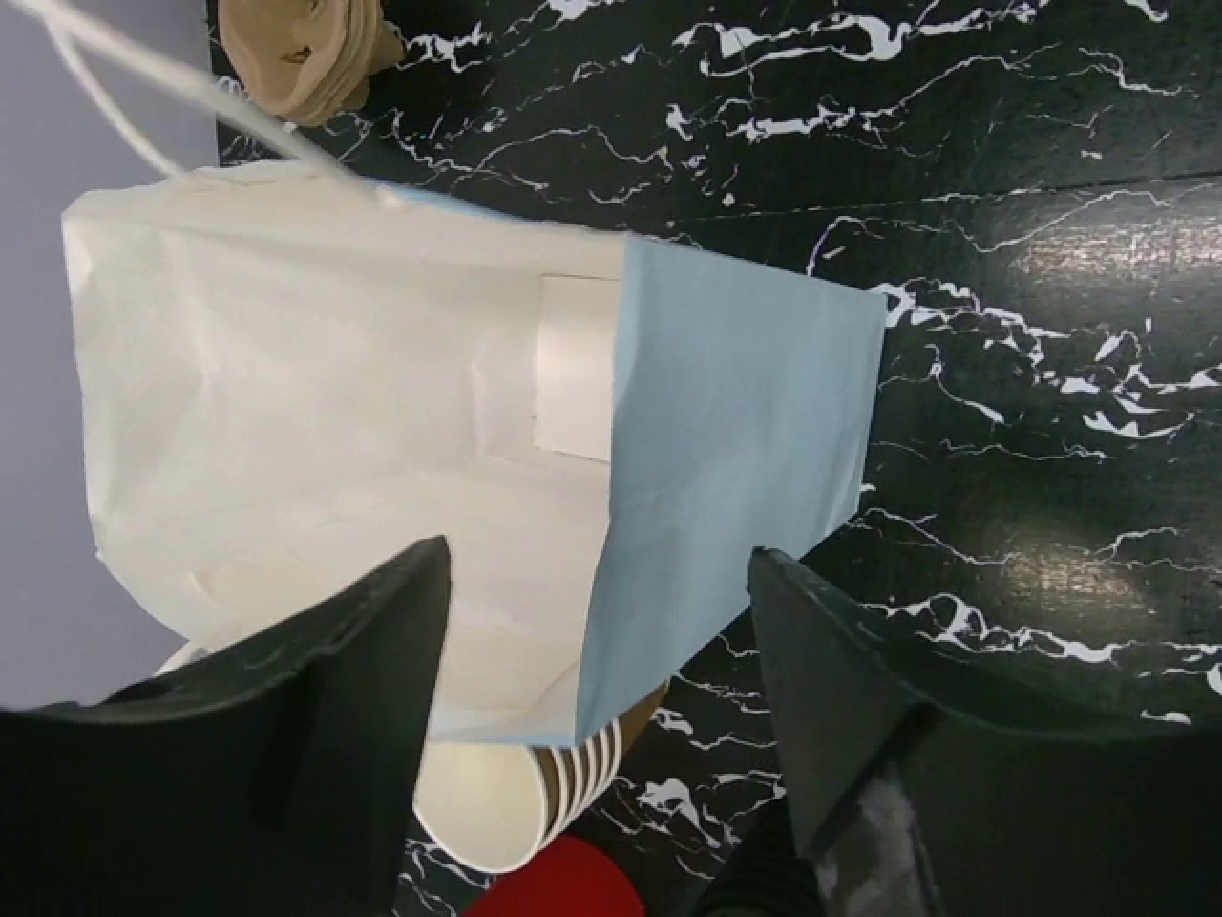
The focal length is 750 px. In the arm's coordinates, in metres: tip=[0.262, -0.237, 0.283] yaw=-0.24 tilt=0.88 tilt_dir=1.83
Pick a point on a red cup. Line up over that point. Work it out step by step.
Red cup: pixel (569, 879)
Going straight down, the gripper lands at: (663, 538)
Gap right in the picture: about -0.167 m
Gap up in the picture: about -0.286 m
Picture right, in the arm's axes = (cos(yaw), sin(yaw)) = (cos(-0.24), sin(-0.24)) = (0.971, -0.238)
Picture up, in the arm's axes = (-sin(yaw), cos(yaw)) = (0.238, 0.971)
Move = gap right * picture right + gap up * picture up = -0.167 * (0.971, -0.238) + (-0.286) * (0.238, 0.971) = (-0.230, -0.238) m
Goal = tip + move = (0.262, -0.237) + (-0.230, -0.238) = (0.032, -0.475) m
Distance to move = sqrt((-0.230)^2 + (-0.238)^2) = 0.331 m
Lined up before moving (within 0.02 m)? 0.331 >= 0.02, so no
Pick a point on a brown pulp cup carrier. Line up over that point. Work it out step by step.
Brown pulp cup carrier: pixel (302, 77)
Going straight down, the gripper lands at: (663, 538)
Gap right in the picture: about -0.333 m
Gap up in the picture: about 0.217 m
Picture right, in the arm's axes = (cos(yaw), sin(yaw)) = (cos(-0.24), sin(-0.24)) = (0.971, -0.238)
Picture up, in the arm's axes = (-sin(yaw), cos(yaw)) = (0.238, 0.971)
Move = gap right * picture right + gap up * picture up = -0.333 * (0.971, -0.238) + 0.217 * (0.238, 0.971) = (-0.272, 0.290) m
Goal = tip + move = (0.262, -0.237) + (-0.272, 0.290) = (-0.010, 0.053) m
Distance to move = sqrt((-0.272)^2 + 0.290^2) = 0.398 m
Lined up before moving (within 0.02 m)? 0.398 >= 0.02, so no
